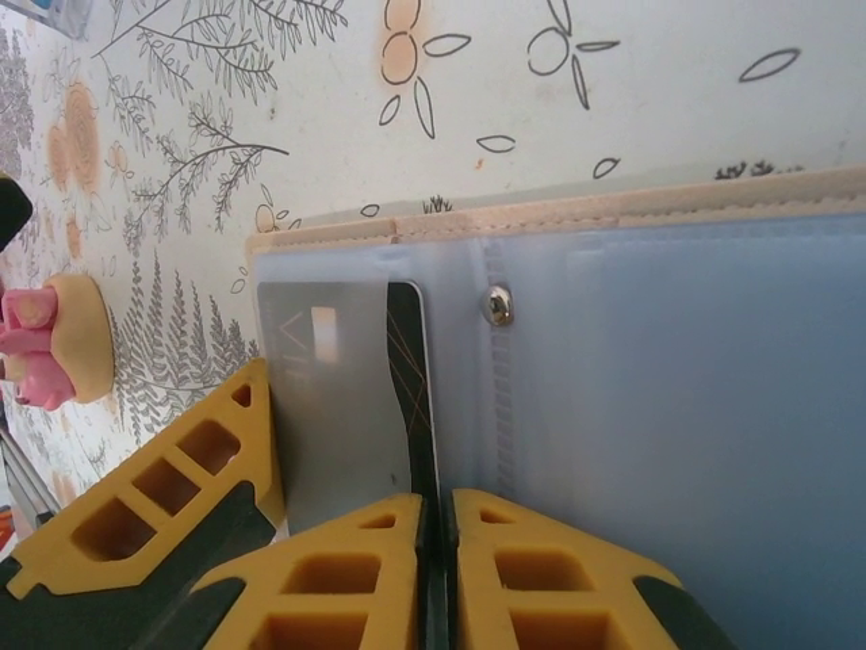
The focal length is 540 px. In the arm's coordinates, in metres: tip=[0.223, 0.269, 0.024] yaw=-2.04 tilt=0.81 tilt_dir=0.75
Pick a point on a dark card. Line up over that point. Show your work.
Dark card: pixel (413, 393)
Spot straight below the gripper: (475, 497)
Error right in the image ≈ -0.010 m
Error up in the image ≈ 0.020 m
Image right, in the arm's axes = (cos(yaw), sin(yaw)) = (cos(-2.04), sin(-2.04)) = (-0.452, -0.892)
Image up, in the arm's axes = (-sin(yaw), cos(yaw)) = (0.892, -0.452)
Move = error right × image right + error up × image up = -0.010 × (-0.452, -0.892) + 0.020 × (0.892, -0.452) = (0.022, 0.000) m
Goal = tip + move = (0.223, 0.269) + (0.022, 0.000) = (0.245, 0.269) m
Length of the move = √(0.022² + 0.000²) = 0.022 m
Lined up already (within 0.02 m)? 0.022 ≥ 0.02, so no
